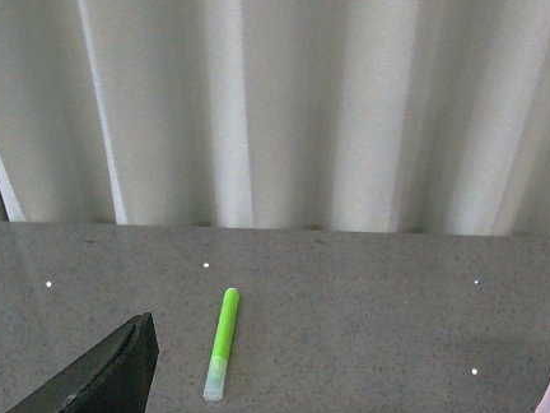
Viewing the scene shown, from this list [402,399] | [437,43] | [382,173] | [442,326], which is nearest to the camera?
[402,399]

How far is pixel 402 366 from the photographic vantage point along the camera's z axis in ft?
1.50

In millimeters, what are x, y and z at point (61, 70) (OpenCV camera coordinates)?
(-239, -152, 594)

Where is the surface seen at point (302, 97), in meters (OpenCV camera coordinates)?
(0.032, -0.123, 0.581)

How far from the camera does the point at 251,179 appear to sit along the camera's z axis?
0.62 meters

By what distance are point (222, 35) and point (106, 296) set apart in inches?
11.83

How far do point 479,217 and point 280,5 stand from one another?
0.35 metres

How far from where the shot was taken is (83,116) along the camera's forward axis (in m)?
0.62

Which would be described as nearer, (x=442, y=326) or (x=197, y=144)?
(x=442, y=326)

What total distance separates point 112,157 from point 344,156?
0.27 m

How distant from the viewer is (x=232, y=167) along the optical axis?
620 mm

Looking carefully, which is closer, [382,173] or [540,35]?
[540,35]

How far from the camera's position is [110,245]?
0.63 metres

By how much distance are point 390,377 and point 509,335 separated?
0.468 feet

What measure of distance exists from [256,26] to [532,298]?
1.369 feet

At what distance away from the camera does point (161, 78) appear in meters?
0.58

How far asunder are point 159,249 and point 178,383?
0.706 feet

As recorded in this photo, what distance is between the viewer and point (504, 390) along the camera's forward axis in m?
0.43

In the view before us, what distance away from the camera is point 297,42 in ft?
1.79

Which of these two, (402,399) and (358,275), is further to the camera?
(358,275)

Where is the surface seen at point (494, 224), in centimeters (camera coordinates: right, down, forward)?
(28.4, 2.4, 63.7)

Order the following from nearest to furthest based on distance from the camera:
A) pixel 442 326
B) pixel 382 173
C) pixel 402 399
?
pixel 402 399, pixel 442 326, pixel 382 173

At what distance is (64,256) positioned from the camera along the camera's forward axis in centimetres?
60.9
